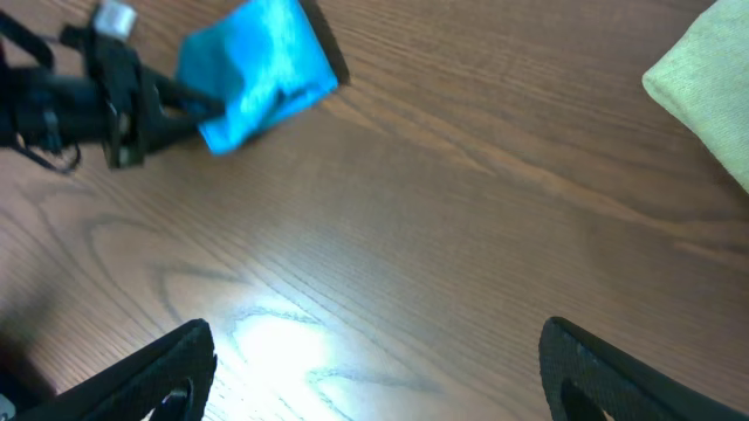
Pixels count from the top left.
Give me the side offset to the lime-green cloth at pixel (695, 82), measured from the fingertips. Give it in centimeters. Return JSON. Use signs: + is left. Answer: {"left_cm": -24.1}
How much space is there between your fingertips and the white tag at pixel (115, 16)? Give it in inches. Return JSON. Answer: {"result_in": 15.1}
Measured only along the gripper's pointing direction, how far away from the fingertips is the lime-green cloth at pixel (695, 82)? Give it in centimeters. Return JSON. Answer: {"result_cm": 22.5}
